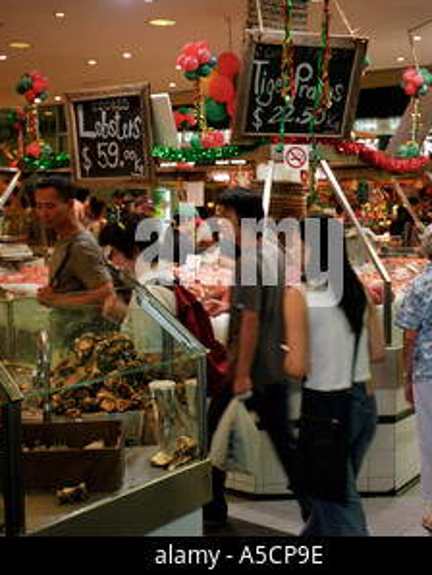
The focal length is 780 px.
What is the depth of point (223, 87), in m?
6.816
